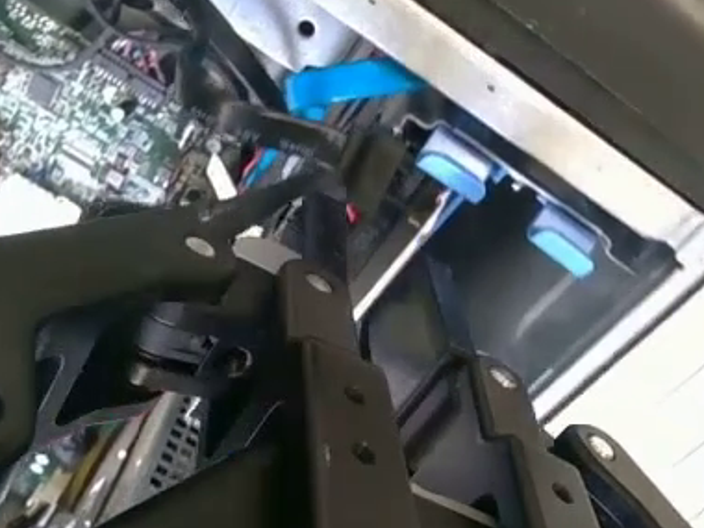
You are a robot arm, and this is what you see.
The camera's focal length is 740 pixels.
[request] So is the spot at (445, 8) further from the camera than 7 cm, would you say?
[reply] Yep.
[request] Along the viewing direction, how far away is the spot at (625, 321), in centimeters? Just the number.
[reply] 17.1
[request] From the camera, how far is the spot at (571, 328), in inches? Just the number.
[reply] 7.4
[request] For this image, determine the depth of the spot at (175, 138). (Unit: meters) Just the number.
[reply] 0.314
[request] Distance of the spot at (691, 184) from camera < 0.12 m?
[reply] Nope.
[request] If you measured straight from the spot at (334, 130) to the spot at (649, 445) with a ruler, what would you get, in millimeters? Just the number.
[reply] 330
